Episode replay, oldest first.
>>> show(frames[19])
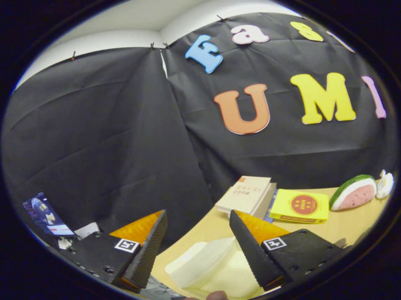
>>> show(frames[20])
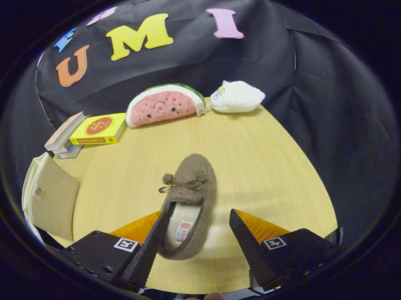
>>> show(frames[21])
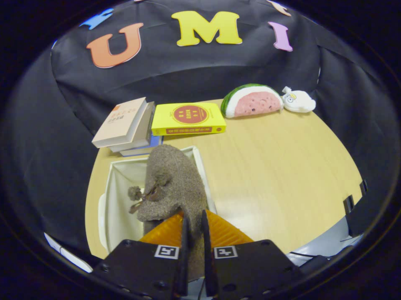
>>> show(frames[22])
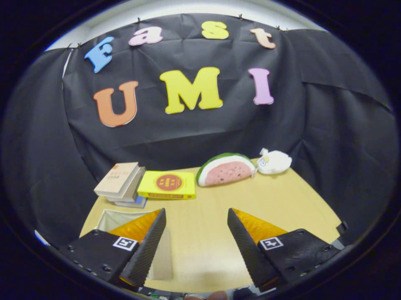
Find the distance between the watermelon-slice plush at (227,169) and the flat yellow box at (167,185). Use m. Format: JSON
{"estimate_m": 0.289}
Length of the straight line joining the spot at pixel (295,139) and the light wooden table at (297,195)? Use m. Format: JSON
{"estimate_m": 0.658}
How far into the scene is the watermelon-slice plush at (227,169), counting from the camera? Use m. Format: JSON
{"estimate_m": 0.615}
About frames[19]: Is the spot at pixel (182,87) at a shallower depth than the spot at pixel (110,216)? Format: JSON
{"estimate": false}
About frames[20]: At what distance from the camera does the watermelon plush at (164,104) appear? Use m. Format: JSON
{"estimate_m": 0.426}
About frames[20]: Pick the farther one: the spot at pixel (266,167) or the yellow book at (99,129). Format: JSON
{"estimate": "yellow book at (99,129)"}
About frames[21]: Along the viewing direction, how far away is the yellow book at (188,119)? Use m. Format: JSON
{"estimate_m": 0.475}
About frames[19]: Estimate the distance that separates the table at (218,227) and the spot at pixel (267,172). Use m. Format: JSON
{"estimate_m": 0.470}
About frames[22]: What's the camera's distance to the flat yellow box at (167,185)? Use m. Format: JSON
{"estimate_m": 0.589}
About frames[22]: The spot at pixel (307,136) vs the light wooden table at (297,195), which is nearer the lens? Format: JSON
{"estimate": "light wooden table at (297,195)"}
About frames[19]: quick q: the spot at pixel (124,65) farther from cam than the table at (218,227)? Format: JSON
{"estimate": true}
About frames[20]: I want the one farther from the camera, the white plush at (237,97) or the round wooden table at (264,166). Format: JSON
{"estimate": "white plush"}
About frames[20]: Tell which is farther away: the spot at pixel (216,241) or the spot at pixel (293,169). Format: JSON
{"estimate": "spot at pixel (293,169)"}
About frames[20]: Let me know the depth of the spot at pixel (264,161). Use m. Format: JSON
{"estimate_m": 0.297}
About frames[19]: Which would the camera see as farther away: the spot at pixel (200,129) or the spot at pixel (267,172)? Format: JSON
{"estimate": "spot at pixel (200,129)"}
